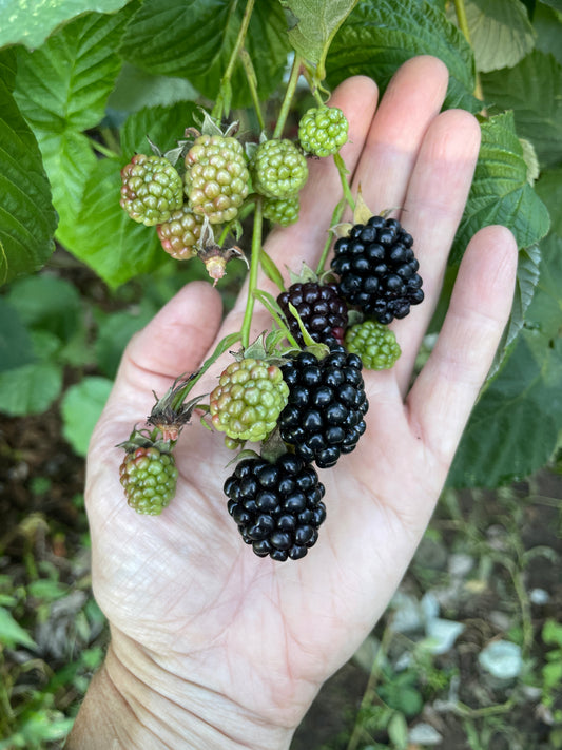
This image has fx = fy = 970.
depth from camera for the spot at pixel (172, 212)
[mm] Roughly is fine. The spot at pixel (172, 212) is at a depth of 253 millimetres.
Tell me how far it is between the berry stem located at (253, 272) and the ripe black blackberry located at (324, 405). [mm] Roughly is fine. As the crow flies, the berry stem located at (253, 272) to the ripe black blackberry located at (324, 405) is 44 millimetres.
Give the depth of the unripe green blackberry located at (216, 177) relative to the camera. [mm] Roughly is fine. The distance from the camera to the unripe green blackberry located at (216, 177) is 241 millimetres.
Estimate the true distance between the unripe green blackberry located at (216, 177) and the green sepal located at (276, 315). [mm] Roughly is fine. The unripe green blackberry located at (216, 177) and the green sepal located at (276, 315) are 40 millimetres apart.
